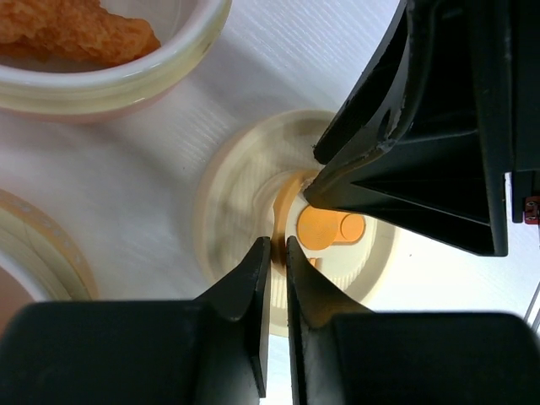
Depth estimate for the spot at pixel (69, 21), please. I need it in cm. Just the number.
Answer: 10
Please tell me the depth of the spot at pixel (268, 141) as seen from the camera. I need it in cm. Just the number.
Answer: 16
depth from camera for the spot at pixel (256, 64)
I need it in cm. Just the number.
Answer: 16
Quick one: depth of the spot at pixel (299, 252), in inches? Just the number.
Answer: 5
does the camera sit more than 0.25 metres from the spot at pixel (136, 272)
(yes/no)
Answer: No.
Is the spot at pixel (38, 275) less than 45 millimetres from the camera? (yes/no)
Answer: No.
